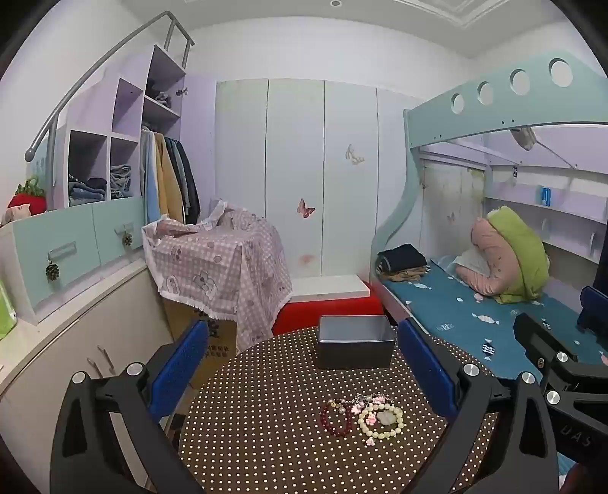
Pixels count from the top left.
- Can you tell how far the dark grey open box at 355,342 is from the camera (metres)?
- 0.39 metres.
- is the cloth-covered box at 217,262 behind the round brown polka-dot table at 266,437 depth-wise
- Yes.
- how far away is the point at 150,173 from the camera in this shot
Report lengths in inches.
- 36 inches.
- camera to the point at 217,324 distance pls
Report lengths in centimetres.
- 98 centimetres.
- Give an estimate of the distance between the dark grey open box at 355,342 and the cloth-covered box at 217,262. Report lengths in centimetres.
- 66 centimetres.
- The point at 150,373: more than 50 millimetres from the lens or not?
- Yes.
